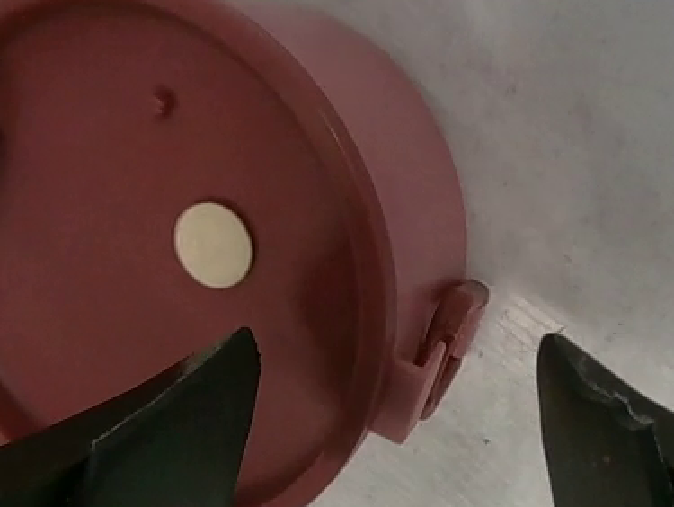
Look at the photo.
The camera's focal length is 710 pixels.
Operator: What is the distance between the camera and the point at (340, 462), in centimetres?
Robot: 16.5 centimetres
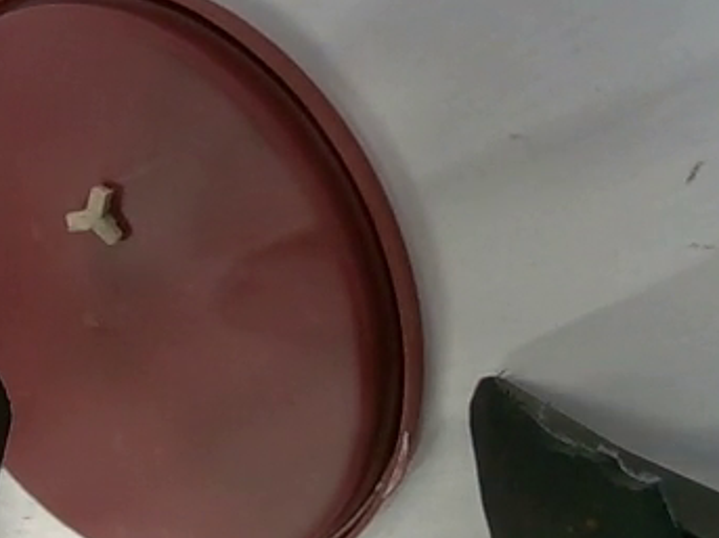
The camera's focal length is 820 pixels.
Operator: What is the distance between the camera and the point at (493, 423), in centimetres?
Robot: 14.3 centimetres
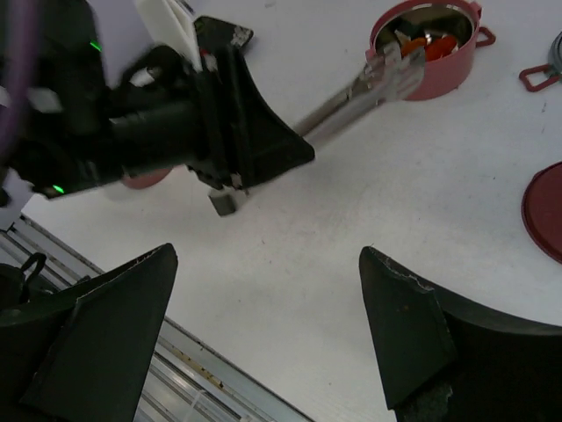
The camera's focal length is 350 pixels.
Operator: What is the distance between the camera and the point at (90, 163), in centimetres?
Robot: 20.6 centimetres
